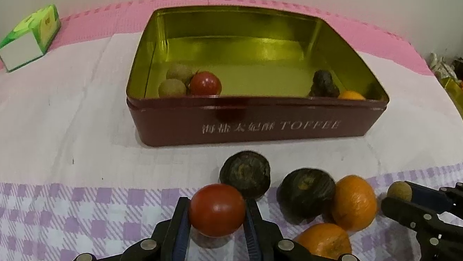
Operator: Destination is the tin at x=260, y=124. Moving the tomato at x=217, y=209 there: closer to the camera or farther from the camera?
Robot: Farther.
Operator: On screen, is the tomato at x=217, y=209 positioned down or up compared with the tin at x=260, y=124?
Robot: Down.
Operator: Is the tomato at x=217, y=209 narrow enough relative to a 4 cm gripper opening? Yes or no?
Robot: Yes.
